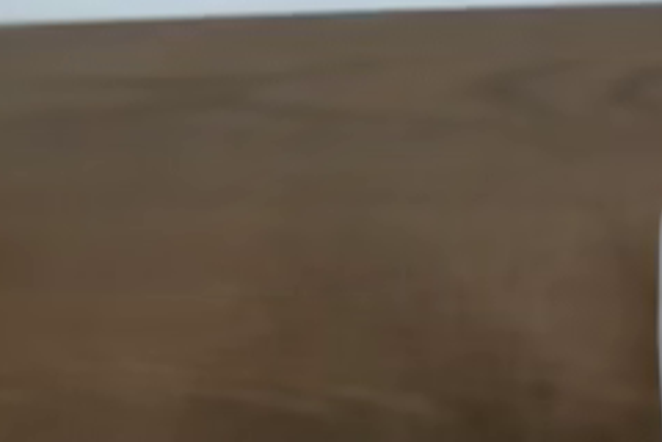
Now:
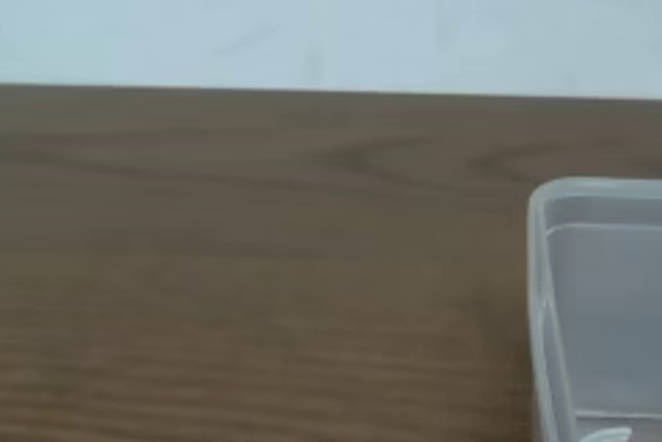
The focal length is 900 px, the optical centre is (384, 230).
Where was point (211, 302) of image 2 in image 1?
[392, 250]
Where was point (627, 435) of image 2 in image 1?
out of view
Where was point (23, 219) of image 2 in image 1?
[227, 169]
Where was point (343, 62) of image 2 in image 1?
out of view
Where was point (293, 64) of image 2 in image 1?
out of view
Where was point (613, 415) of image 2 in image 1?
out of view
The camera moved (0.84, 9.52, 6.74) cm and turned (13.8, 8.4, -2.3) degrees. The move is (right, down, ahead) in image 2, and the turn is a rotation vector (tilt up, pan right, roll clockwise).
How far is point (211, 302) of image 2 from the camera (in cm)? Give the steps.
In image 1: (392, 250)
Lens distortion: small
Corrected for the turn = (392, 250) rotated by (-13.8, -8.4, 2.3) degrees = (251, 472)
Disparity in y = 472 - 302 = 170 px
Pixels from centre = 472 - 230 = 242 px
Depth = (focal length * move down - pixels from centre * move ahead) / disparity = (900 * 9.52 - 242 * 6.74) / 170 = (8568 - 1631.08) / 170 = 6936.92 / 170 = 40.8 cm
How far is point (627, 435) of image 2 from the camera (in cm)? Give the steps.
In image 1: out of view, so can't triangulate
Depth by eye ~ 34.3 cm
